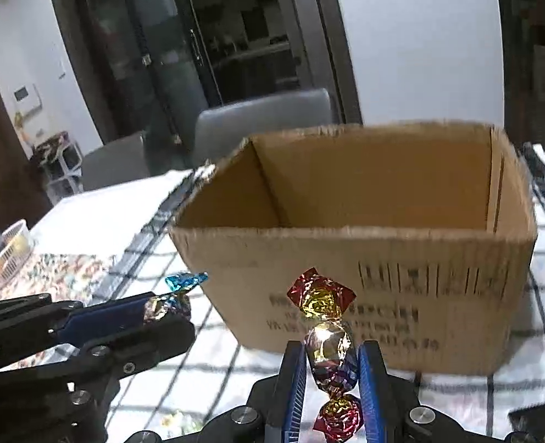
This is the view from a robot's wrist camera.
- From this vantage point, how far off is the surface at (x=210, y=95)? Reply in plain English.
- Roughly 1.633 metres from the viewpoint.
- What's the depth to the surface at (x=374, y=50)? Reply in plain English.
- Roughly 1.143 metres from the viewpoint.
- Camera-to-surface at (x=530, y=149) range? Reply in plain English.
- Estimated at 0.448 metres.
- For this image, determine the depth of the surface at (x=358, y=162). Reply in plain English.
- It's 0.299 metres away.
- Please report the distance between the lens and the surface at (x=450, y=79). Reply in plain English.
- Approximately 1.092 metres.
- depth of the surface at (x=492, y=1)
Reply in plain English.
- The camera is 0.835 metres from the surface at (x=492, y=1).
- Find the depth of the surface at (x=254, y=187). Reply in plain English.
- I'd estimate 0.339 metres.
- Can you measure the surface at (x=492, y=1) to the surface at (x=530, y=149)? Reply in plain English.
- roughly 0.846 metres
